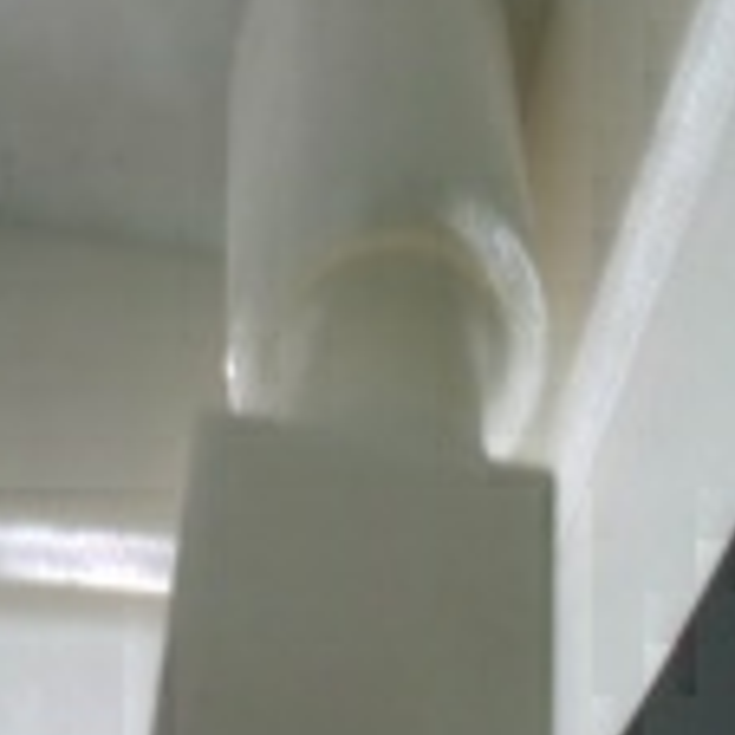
I'd like the distance from the camera to the point at (523, 426).
Answer:
10.5 cm
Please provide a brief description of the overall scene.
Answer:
The image is a blurry close-up in which a pale, glossy, rounded form extends upward behind a flat grey block-like shape. Pale surfaces surround them, with a bright horizontal strip at the left, a light diagonal band at the right and a dark area in the lower right corner.
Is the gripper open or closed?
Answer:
Cannot be determined from this view
Estimate depth: the spot located at (374, 634).
Answer:
8.1 cm
the depth at the point at (640, 16)?
Answer:
9.5 cm
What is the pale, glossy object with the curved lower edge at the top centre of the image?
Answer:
A tube-like object, exact identity unclear
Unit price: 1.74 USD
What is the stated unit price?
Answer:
The stated unit price is 1.74 USD.
